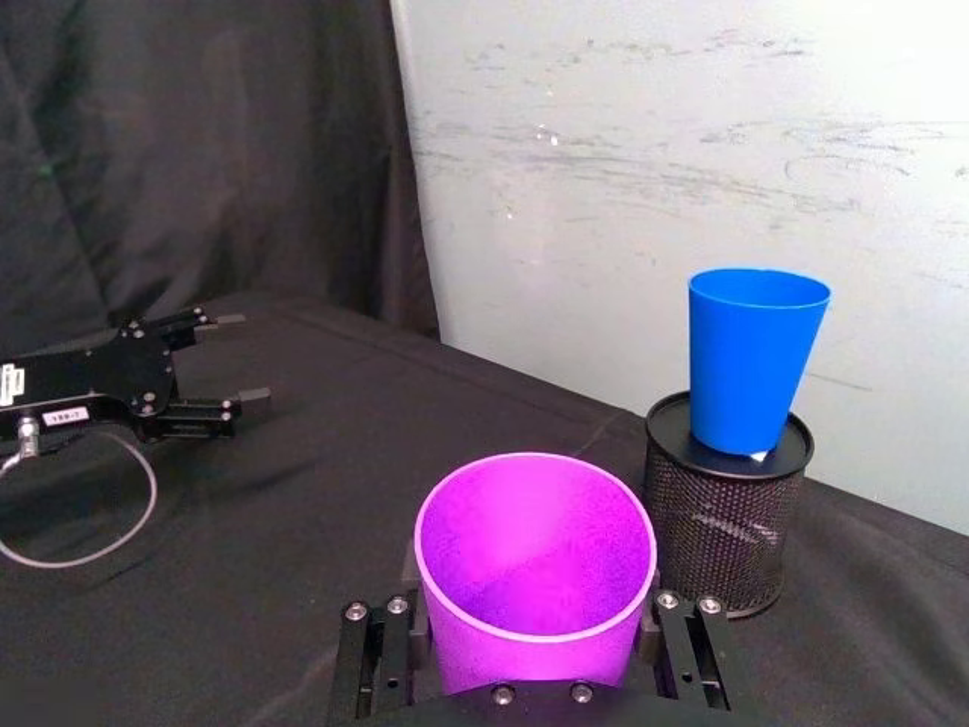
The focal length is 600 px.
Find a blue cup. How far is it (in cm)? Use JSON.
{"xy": [754, 318], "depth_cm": 26.1}
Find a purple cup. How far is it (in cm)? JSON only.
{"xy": [536, 546], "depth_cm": 16.6}
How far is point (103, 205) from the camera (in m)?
0.716
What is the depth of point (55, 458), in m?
0.492
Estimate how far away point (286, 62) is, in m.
0.812
